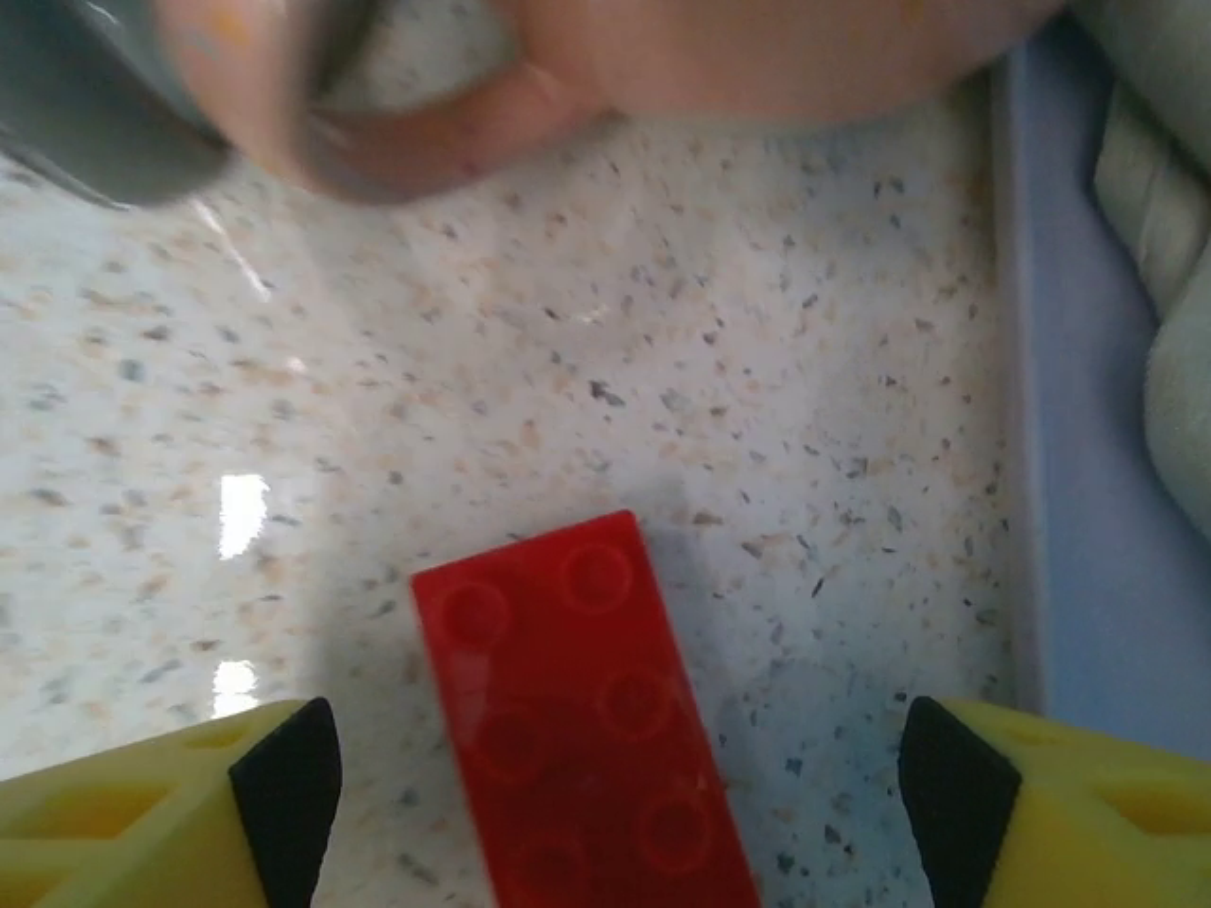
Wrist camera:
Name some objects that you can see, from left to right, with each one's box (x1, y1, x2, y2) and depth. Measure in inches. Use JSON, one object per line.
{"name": "pink ceramic mug", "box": [155, 0, 1063, 202], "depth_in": 2.4}
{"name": "red toy brick", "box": [412, 513, 759, 908], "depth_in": 3.6}
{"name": "light blue plastic tray", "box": [993, 21, 1211, 760], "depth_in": 4.6}
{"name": "light gray cloth", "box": [1079, 0, 1211, 539], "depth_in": 4.7}

